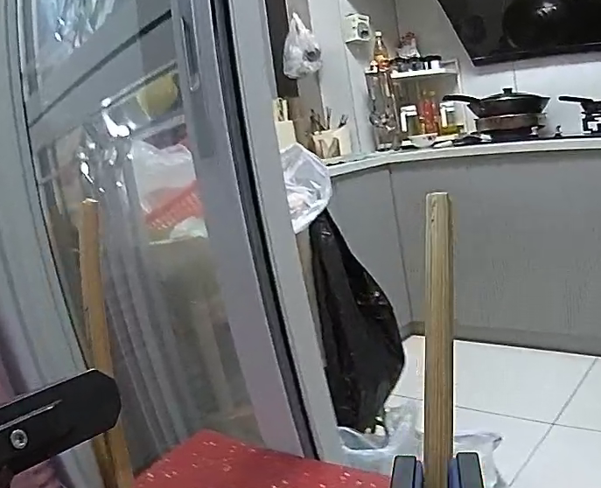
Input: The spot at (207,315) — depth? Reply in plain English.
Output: 786 millimeters or so.
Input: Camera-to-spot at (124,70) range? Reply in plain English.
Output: Depth: 639 millimeters.
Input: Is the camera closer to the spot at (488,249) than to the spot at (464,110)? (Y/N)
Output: Y.
